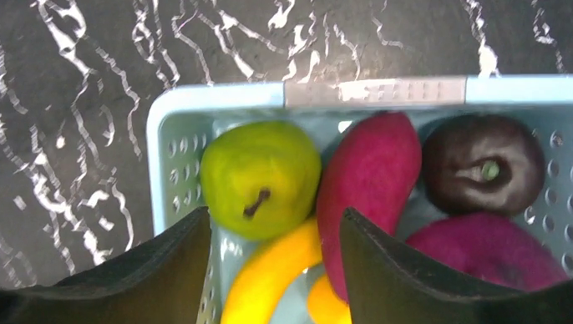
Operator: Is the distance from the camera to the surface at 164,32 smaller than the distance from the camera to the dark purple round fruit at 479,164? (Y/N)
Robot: N
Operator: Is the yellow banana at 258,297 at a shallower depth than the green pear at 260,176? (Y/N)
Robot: N
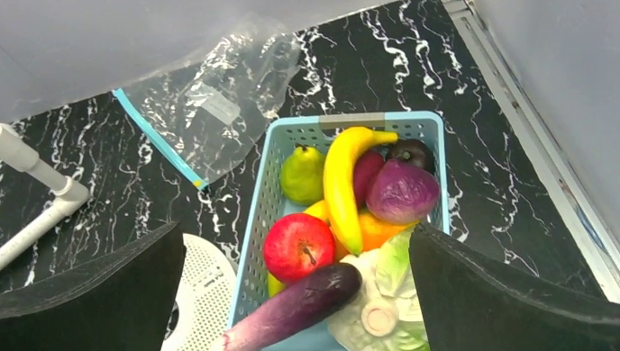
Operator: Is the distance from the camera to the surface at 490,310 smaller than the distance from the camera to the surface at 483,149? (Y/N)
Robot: Y
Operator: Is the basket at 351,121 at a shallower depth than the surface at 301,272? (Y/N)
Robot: N
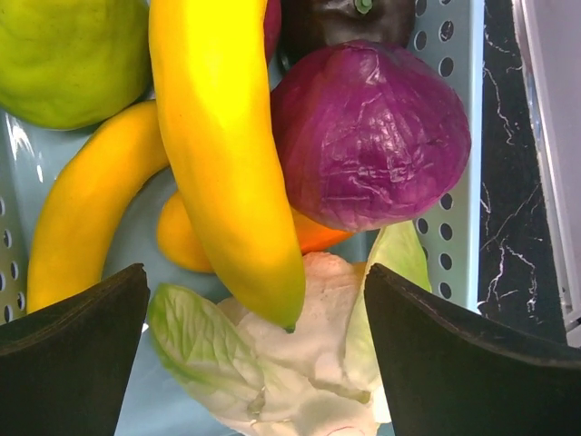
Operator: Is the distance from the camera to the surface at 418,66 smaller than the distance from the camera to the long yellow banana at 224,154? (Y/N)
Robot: N
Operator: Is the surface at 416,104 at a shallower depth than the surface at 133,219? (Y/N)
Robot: Y
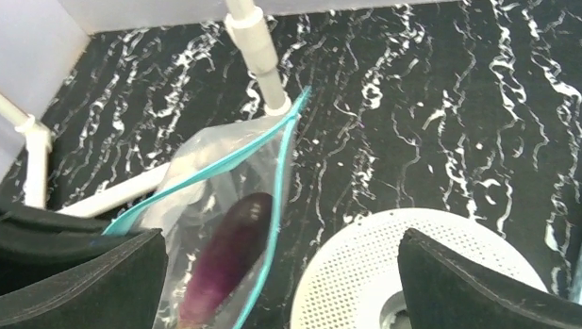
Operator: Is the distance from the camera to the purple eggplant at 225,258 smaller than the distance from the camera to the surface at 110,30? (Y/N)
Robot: Y
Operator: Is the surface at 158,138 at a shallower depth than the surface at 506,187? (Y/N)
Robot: N
